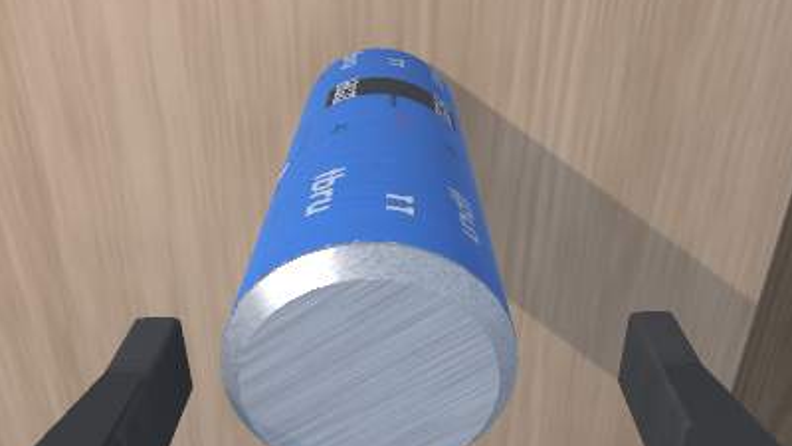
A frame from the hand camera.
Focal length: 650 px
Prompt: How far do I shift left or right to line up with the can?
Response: Left by 5 mm

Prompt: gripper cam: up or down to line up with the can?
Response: Up

